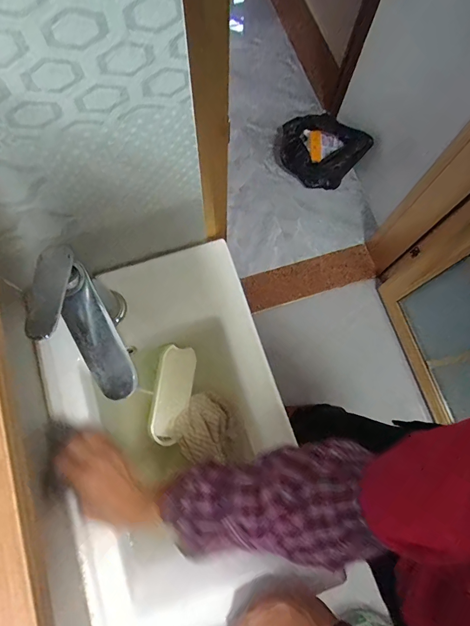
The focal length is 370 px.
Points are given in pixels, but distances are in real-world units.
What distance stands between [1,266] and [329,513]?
470 millimetres

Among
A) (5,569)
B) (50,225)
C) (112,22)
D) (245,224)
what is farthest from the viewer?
(245,224)

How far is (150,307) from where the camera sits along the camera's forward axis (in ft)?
1.851

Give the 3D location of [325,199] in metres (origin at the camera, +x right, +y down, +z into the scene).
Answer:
(0.340, -0.429, 1.384)

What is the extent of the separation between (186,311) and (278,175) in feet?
3.317

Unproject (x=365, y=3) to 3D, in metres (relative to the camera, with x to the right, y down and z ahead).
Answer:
(0.401, -0.954, 1.128)

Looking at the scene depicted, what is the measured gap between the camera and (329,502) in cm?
30.8

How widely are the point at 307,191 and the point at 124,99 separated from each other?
1.201 meters

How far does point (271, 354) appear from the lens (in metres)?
1.295

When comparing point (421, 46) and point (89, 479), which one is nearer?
point (89, 479)

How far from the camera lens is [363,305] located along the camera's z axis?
1.321 m

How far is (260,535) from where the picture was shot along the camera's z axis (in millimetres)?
352

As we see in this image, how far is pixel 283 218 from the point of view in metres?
1.359

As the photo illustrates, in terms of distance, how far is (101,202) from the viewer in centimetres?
41.1

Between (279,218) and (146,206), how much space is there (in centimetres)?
98.3

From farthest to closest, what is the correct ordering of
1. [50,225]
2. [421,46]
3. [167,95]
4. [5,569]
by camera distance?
[421,46], [50,225], [167,95], [5,569]

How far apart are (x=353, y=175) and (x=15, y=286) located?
3.881 ft

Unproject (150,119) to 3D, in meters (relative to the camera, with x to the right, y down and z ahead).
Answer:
(-0.074, -0.170, 0.323)

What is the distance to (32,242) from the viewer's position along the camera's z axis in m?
0.425

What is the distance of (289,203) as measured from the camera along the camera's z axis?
1380 mm

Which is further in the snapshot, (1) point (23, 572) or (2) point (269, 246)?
(2) point (269, 246)

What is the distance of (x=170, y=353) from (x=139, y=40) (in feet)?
1.284

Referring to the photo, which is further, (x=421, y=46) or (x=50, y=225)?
(x=421, y=46)
